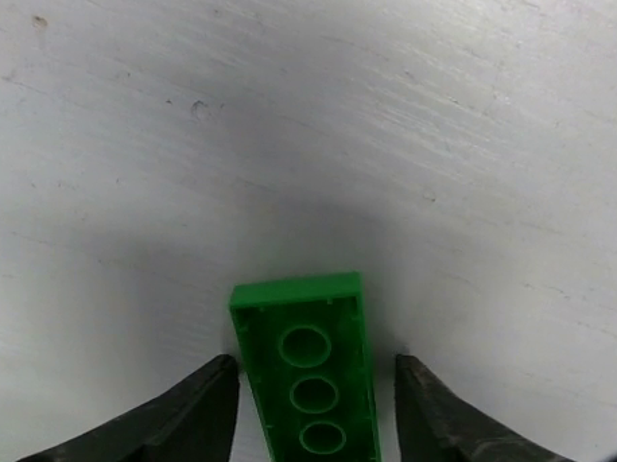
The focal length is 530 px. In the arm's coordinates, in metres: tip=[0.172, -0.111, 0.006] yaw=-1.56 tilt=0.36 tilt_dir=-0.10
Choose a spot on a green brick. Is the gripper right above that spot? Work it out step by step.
Green brick: pixel (307, 393)
Spot straight below the gripper: (314, 366)
Error right in the picture ~ -0.001 m
Error up in the picture ~ -0.002 m
Picture right, in the arm's axes = (cos(yaw), sin(yaw)) = (cos(-1.56), sin(-1.56)) = (0.011, -1.000)
Picture up, in the arm's axes = (-sin(yaw), cos(yaw)) = (1.000, 0.011)
Move = error right * picture right + error up * picture up = -0.001 * (0.011, -1.000) + (-0.002) * (1.000, 0.011) = (-0.002, 0.001) m
Target = tip + move = (0.172, -0.111) + (-0.002, 0.001) = (0.170, -0.110) m
Distance to move = sqrt((-0.002)**2 + 0.001**2) = 0.002 m
Lined up (within 0.02 m)? 0.002 < 0.02, so yes
